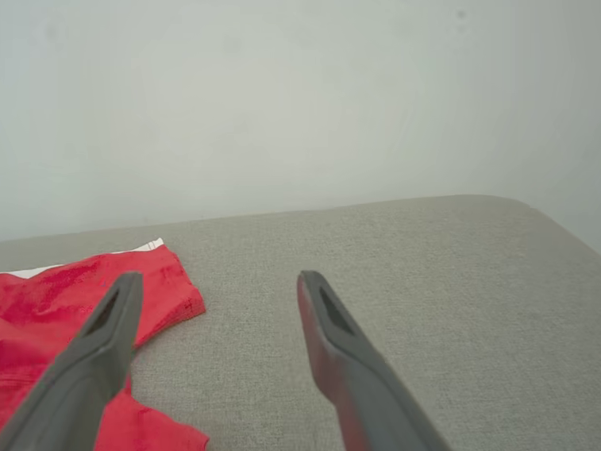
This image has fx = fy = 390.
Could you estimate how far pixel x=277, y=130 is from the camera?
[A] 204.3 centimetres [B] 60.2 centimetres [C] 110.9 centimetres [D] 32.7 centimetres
[B] 60.2 centimetres

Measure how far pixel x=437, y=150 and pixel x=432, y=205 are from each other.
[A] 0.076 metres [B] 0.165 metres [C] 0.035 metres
[B] 0.165 metres

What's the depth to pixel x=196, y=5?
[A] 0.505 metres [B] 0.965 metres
[A] 0.505 metres

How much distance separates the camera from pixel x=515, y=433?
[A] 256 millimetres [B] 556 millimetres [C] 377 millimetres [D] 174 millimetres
[A] 256 millimetres

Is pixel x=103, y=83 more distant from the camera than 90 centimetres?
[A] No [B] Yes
[A] No

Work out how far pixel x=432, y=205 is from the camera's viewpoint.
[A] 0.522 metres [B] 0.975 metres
[A] 0.522 metres

